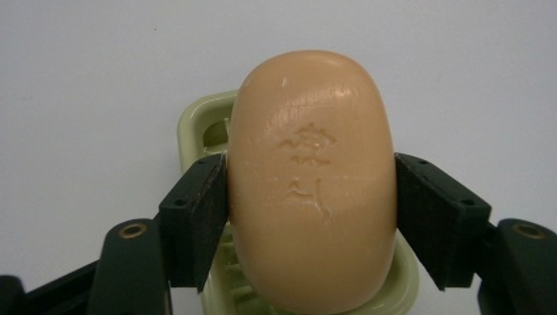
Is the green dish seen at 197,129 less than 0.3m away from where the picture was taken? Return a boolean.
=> true
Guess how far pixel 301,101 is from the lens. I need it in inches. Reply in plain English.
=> Relative to the camera, pixel 301,101 sits at a depth of 3.3in.
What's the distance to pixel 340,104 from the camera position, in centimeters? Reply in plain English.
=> The range from the camera to pixel 340,104 is 8.5cm.
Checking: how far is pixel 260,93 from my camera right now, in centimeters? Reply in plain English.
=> Pixel 260,93 sits 8.9cm from the camera.
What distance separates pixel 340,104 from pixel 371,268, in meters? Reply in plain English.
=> Between pixel 340,104 and pixel 371,268, the distance is 0.049m.
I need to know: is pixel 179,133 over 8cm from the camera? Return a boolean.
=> true
